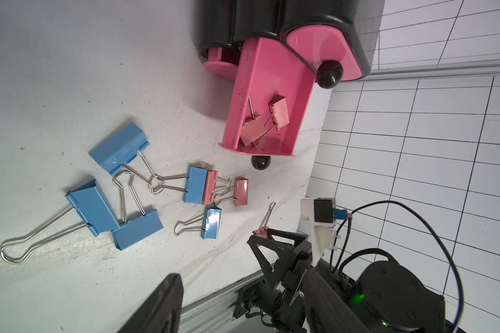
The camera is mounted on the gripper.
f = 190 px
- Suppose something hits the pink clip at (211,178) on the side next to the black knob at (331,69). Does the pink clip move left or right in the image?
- Left
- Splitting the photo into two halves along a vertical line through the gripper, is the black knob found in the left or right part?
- Right
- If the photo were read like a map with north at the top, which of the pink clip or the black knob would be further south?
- The pink clip
